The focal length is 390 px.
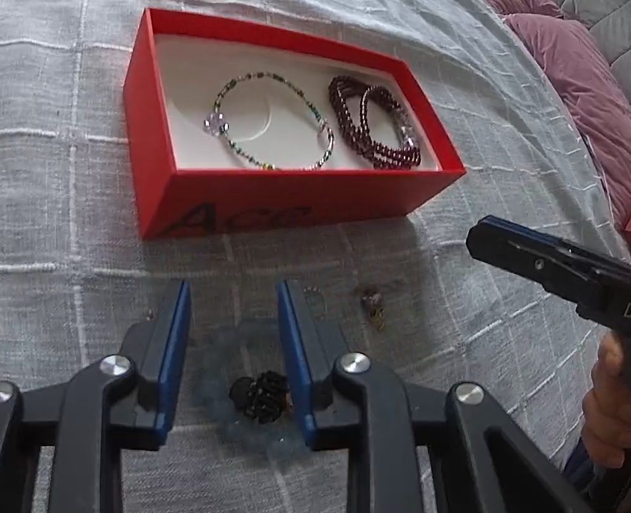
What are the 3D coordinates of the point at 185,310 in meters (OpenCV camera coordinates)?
(-0.036, 0.016, 0.105)

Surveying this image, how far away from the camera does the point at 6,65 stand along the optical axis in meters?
0.14

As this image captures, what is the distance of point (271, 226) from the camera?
192 mm

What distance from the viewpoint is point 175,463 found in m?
0.14

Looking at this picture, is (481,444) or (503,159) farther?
(503,159)

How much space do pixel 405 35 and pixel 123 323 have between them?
37.1cm

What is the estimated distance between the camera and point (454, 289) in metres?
0.26

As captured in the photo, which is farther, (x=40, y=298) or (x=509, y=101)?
(x=509, y=101)

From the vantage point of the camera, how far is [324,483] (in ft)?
0.54

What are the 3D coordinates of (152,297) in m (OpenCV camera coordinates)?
(-0.068, 0.019, 0.155)

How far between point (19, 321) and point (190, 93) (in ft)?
0.41

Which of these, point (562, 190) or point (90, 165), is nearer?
point (90, 165)

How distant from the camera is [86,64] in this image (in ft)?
0.56

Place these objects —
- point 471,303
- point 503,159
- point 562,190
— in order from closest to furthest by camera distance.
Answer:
point 471,303
point 503,159
point 562,190

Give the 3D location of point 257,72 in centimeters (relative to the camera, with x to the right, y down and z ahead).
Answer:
(-2.7, -9.3, 18.0)

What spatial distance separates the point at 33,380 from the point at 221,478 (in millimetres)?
86

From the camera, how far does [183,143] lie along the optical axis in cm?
14.6

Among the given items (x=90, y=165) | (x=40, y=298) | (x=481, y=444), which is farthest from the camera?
(x=90, y=165)

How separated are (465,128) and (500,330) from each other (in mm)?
209

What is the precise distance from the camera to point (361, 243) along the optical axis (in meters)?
0.23

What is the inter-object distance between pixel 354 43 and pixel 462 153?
0.472 ft

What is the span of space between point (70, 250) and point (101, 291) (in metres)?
0.02

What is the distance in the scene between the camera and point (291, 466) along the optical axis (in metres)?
0.16
